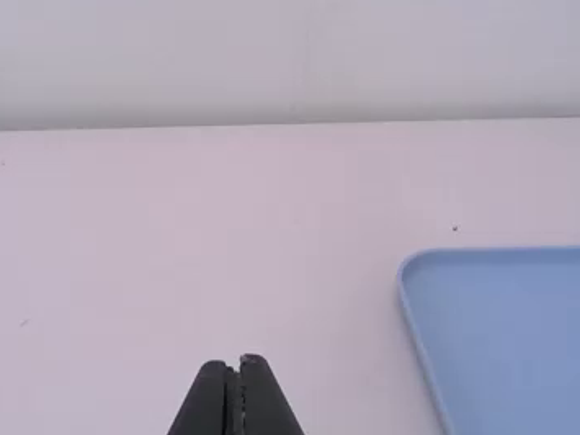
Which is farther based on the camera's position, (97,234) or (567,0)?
(567,0)

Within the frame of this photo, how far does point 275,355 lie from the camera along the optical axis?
0.361 metres

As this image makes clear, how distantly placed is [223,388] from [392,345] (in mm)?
301

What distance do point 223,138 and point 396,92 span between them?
0.170 m

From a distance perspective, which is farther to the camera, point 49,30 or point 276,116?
point 276,116

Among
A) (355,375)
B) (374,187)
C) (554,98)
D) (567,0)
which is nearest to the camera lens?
(355,375)

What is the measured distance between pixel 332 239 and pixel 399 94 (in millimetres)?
214

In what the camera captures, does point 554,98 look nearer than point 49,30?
No

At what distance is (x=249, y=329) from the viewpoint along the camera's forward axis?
37.6 cm

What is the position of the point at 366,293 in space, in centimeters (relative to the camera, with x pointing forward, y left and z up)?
(40.6, -4.6, -4.6)

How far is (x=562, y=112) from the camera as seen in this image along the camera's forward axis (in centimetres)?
63.3

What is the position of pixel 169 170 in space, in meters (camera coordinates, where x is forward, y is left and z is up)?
(0.511, 0.098, 0.038)

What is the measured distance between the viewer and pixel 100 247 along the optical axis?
42.7 cm

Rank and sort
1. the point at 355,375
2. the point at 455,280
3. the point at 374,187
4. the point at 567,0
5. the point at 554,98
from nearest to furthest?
the point at 355,375, the point at 455,280, the point at 374,187, the point at 567,0, the point at 554,98

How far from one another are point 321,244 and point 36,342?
0.192m

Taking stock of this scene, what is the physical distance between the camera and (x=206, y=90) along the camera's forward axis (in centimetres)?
57.8

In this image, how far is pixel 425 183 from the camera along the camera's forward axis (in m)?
0.511

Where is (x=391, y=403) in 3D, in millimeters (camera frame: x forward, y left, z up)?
(341, -50, -93)

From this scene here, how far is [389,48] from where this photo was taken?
1.879 ft

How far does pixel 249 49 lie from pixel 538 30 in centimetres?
25.9

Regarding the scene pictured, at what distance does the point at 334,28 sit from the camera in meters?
0.556

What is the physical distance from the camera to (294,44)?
1.842 ft
